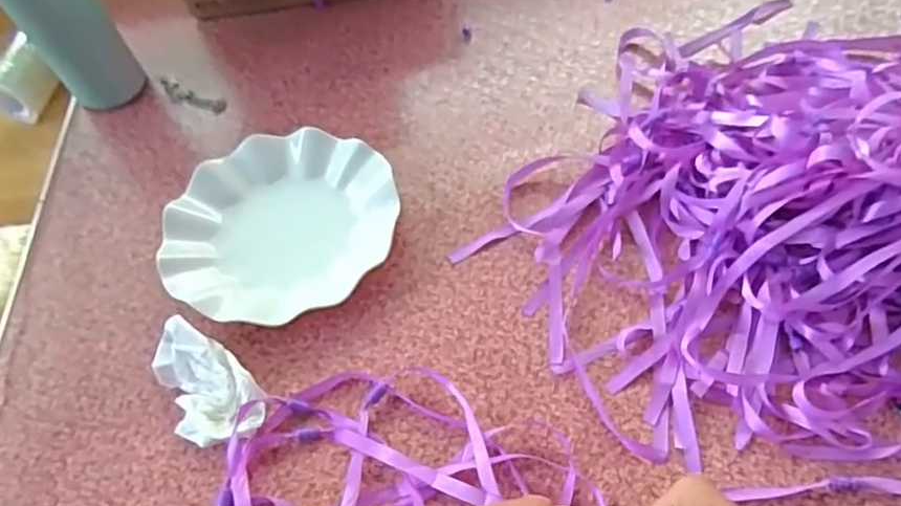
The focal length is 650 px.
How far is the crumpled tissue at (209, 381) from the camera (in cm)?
46.4
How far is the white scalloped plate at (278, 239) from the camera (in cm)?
53.1
